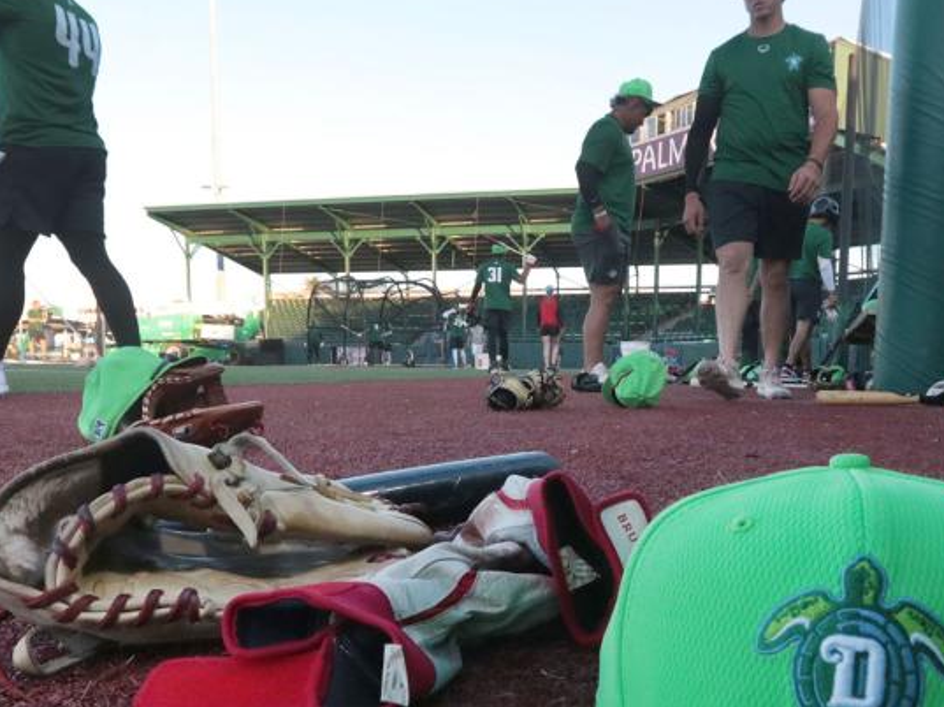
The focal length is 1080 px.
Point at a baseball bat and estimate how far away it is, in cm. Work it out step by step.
Pixel: (865, 398)
Edges: (816, 396), (916, 400)
Span in the image = √((916 - 816)² + (400 - 396)²) = 100 px
Real span ≈ 45.0 cm
Distance = focal length × real span / span in the image = 1080 × 45.0 / 100 = 486.0 cm
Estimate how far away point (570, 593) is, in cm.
176.5
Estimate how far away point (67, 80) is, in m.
4.101
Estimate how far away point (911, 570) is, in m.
1.295
